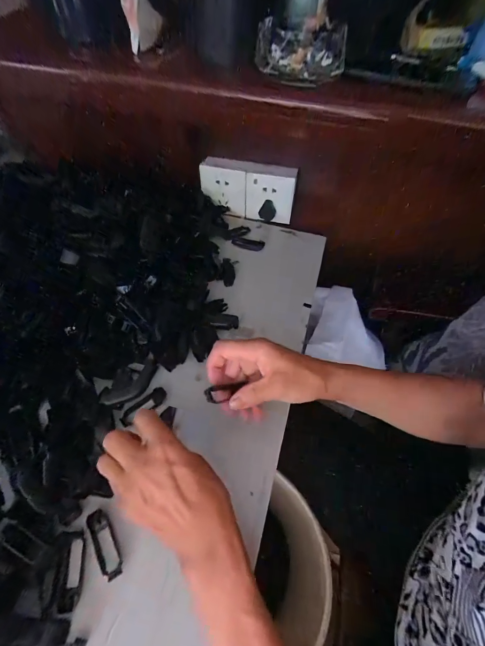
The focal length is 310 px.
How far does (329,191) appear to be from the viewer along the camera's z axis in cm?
53.5

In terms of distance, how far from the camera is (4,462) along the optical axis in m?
0.278

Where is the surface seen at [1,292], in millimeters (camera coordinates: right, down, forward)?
(-245, -31, 316)

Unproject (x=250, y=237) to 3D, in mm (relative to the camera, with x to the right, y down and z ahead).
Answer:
(13, -148, 535)

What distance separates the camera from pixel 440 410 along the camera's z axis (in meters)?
0.329

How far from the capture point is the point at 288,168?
1.810 ft

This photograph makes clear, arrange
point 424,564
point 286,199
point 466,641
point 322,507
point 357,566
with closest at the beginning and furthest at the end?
1. point 466,641
2. point 424,564
3. point 357,566
4. point 322,507
5. point 286,199

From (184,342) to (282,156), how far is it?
361 millimetres

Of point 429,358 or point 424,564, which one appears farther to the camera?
point 429,358

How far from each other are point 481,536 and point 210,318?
0.333 meters

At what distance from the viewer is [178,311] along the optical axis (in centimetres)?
40.6

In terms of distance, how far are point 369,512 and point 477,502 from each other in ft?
0.870

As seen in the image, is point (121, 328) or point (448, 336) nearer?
point (121, 328)

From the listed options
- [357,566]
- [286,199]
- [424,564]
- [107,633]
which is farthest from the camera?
[286,199]

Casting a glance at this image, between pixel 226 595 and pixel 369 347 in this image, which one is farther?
pixel 369 347

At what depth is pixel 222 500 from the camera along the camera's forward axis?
244 mm

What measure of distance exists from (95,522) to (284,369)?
22.7 cm

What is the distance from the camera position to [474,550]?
23.3 centimetres

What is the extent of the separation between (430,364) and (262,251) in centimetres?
32.0

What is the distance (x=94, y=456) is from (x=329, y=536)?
0.360m

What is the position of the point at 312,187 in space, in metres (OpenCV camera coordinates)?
(0.119, -0.232, 0.530)

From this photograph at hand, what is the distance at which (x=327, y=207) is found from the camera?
558 millimetres

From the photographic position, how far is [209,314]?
0.419 metres
